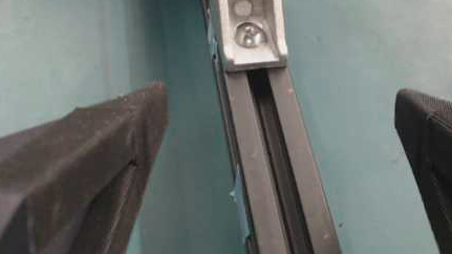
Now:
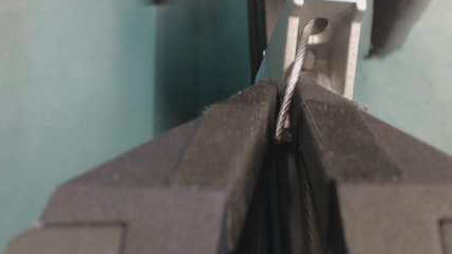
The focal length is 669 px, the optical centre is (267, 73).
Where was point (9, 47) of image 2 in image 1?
[2, 61]
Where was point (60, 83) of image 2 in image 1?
[49, 82]
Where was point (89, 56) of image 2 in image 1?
[72, 57]
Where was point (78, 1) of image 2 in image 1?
[57, 18]
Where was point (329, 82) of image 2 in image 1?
[266, 23]
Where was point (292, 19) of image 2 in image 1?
out of view
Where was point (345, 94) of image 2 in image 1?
[281, 26]
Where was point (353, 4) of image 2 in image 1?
out of view
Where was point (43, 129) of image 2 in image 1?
[38, 119]
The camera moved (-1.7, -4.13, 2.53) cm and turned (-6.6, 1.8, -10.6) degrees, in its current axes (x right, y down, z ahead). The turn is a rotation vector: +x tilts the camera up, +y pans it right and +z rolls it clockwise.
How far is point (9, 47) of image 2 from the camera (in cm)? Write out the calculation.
In image 1: (2, 61)
Lens distortion: small
With the camera's turn undone = (2, 61) rotated by (6.6, -1.8, 10.6) degrees = (-12, -69)
Parallax in y = -69 - 47 = -116 px
Pixels from centre = -69 - 73 = -142 px
Depth = (focal length * move down - pixels from centre * move ahead) / parallax = (669 * (-4.13) - (-142) * 2.53) / (-116) = (-2762.97 - (-359.26)) / (-116) = -2403.71 / (-116) = 20.7 cm
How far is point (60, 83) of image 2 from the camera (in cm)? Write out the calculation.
In image 1: (49, 82)
Lens distortion: small
With the camera's turn undone = (49, 82) rotated by (6.6, -1.8, 10.6) degrees = (33, -38)
Parallax in y = -38 - 83 = -121 px
Pixels from centre = -38 - 73 = -111 px
Depth = (focal length * move down - pixels from centre * move ahead) / parallax = (669 * (-4.13) - (-111) * 2.53) / (-121) = (-2762.97 - (-280.83)) / (-121) = -2482.14 / (-121) = 20.5 cm
